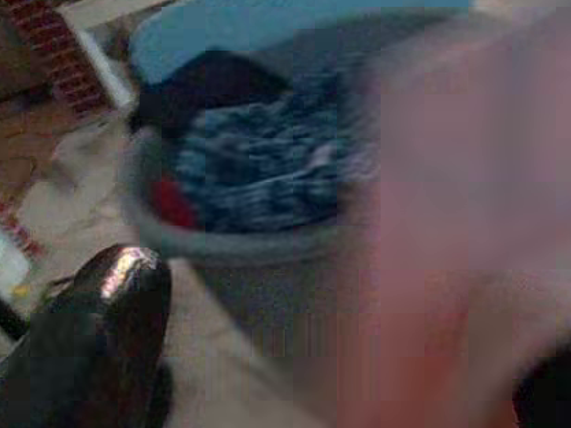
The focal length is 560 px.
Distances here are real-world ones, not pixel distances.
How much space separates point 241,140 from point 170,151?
98mm

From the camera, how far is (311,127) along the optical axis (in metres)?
0.459

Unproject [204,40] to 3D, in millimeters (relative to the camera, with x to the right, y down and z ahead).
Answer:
(-85, -182, 591)

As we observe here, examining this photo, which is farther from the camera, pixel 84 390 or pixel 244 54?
pixel 244 54

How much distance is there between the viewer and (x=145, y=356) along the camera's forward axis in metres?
0.087

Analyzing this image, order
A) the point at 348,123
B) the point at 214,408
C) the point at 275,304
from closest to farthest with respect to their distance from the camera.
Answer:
the point at 275,304, the point at 348,123, the point at 214,408

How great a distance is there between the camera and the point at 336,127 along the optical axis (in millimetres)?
452

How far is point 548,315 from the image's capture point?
71 mm

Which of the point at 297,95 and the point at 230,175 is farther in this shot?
the point at 297,95

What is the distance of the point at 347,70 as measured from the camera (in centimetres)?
52.8

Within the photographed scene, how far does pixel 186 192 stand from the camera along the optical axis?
0.422 meters

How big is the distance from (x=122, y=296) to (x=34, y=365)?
0.019 meters

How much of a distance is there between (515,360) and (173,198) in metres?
0.387

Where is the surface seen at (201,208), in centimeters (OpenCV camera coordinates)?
(-6.1, -0.4, 40.7)

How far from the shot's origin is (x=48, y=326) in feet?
0.230

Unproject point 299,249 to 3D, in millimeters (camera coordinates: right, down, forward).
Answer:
(7, 20, 302)

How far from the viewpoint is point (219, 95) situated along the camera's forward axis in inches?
20.93

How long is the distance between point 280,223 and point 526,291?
0.236 metres

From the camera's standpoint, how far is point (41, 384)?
6.1 centimetres

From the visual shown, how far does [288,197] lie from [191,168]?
0.148m

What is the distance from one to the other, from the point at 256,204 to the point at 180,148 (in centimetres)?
20.8

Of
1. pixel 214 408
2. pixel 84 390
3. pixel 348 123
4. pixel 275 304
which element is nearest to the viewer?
pixel 84 390

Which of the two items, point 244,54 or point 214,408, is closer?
point 244,54
